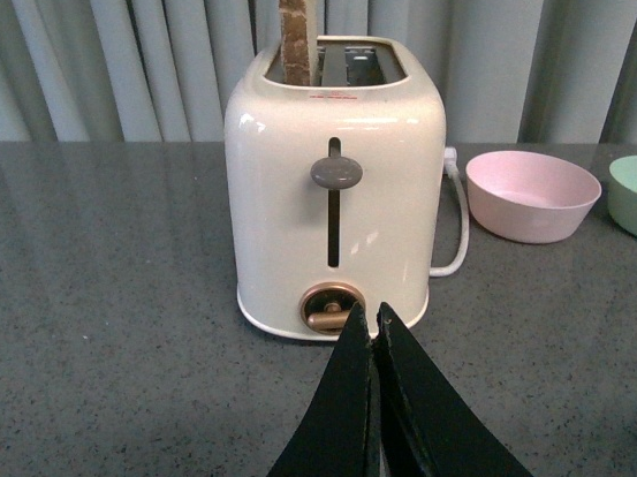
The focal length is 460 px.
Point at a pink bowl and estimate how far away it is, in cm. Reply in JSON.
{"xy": [521, 212], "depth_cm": 38.2}
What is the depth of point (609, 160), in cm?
57.3
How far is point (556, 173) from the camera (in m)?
0.455
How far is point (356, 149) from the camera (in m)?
0.226
